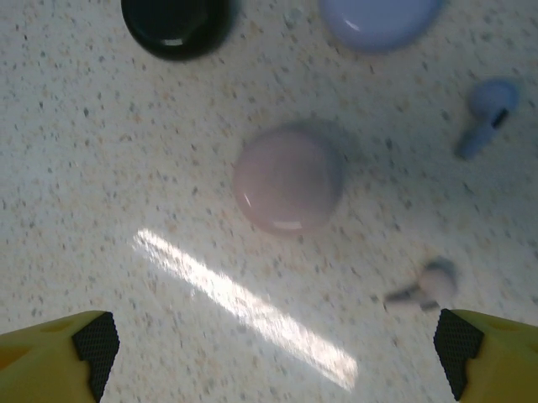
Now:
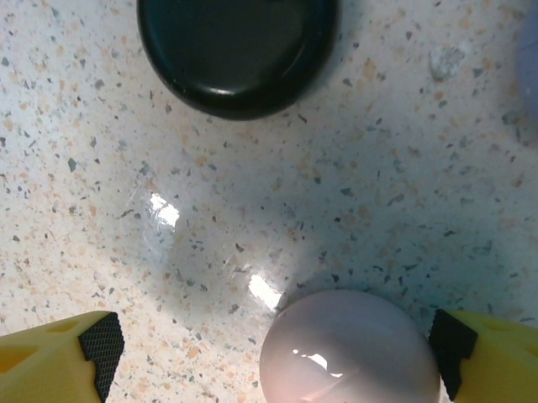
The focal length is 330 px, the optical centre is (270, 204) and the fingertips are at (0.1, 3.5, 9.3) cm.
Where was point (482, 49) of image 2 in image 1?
[309, 7]
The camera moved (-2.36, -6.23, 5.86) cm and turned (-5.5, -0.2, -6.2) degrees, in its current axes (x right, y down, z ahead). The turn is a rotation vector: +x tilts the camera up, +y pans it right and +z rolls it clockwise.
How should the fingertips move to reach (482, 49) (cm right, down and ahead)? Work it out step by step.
Match in image 1: (309, 7)
Lens distortion: small
With the camera's turn undone = (309, 7) rotated by (5.5, 0.2, 6.2) degrees = (337, -33)
Parallax in x = 337 − 482 = -145 px
Pixels from centre = 337 − 270 = 67 px
Depth = (focal length × move right − pixels from centre × move ahead) / parallax = (330 × (-2.36) − 67 × 5.86) / (-145) = (-778.8 − 392.62) / (-145) = -1171.42 / (-145) = 8.1 cm
Right of the camera = (x − centre x) × depth / focal length = (482 − 270) × 8.1 / 330 = 5.2 cm
Down from the camera = (y − centre y) × depth / focal length = (49 − 204) × 8.1 / 330 = -3.8 cm
From the fingertips = (right, down, depth) − fingertips = (5.2, -3.8, 8.1) − (0.1, 3.5, 9.3) = (5.1, -7.3, -1.2) cm
Between the fingers? no
